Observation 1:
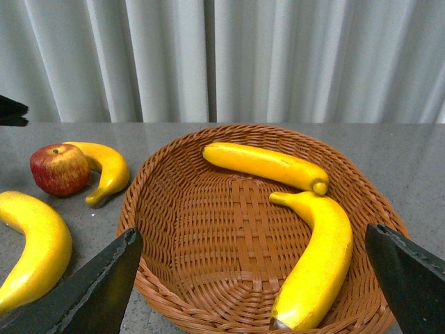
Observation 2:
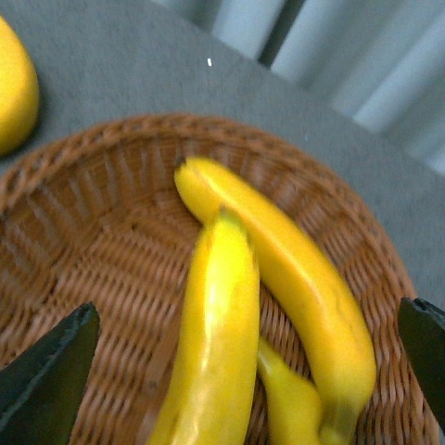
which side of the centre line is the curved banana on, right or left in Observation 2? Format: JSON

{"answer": "right"}

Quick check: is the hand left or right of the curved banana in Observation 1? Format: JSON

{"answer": "right"}

